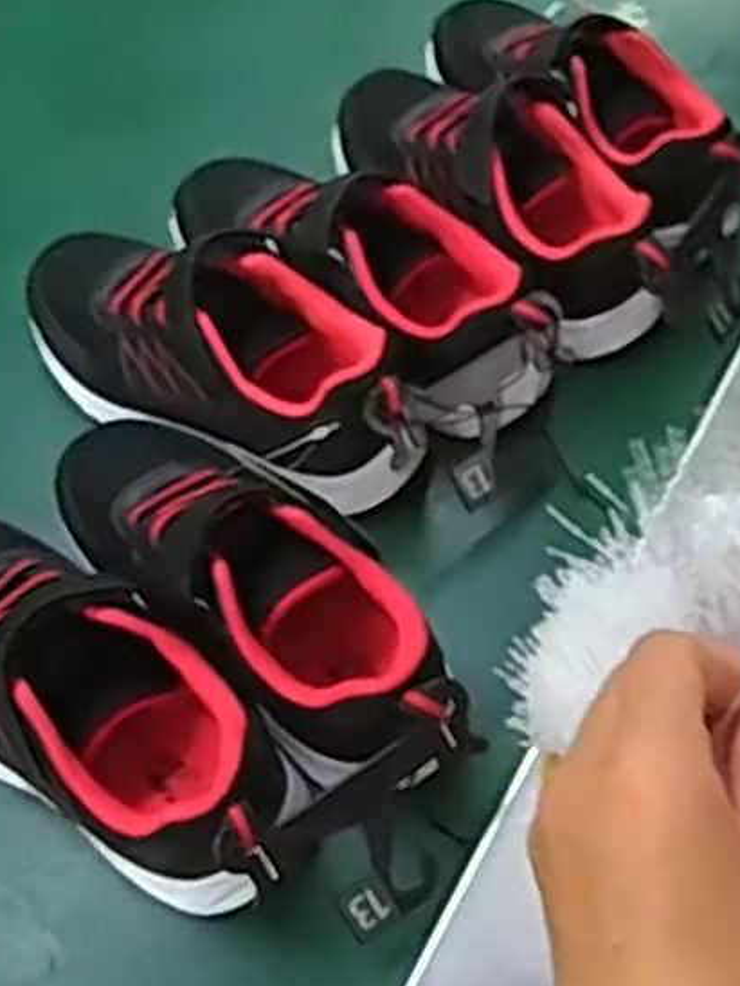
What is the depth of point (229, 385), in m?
0.523
